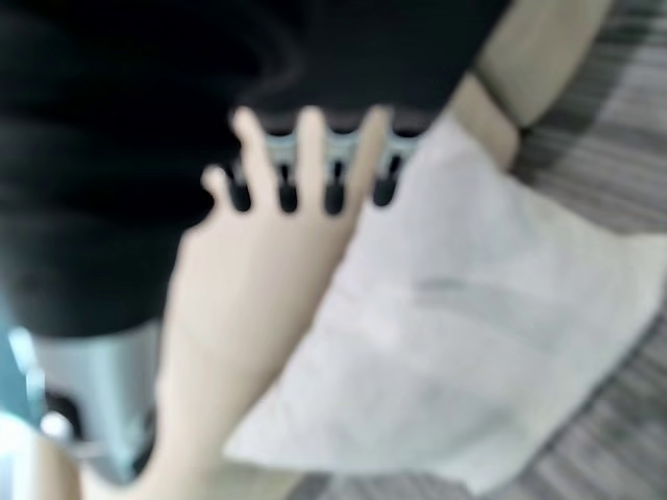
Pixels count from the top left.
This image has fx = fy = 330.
(1) the depth at the surface at (606, 327), in centimeters?
Solution: 35.5
(2) What's the spatial distance between the surface at (606, 327) and the surface at (325, 57), in centimeters?
Solution: 43.2
(3) Depth to the surface at (612, 307), please. In centimeters, please.
Solution: 35.5
(4) Please report the distance between the lens and the surface at (325, 57). In centimeters, please.
Solution: 7.6
(5) How far away from the viewer does the surface at (166, 284) sit, in centimeters?
Solution: 11.3
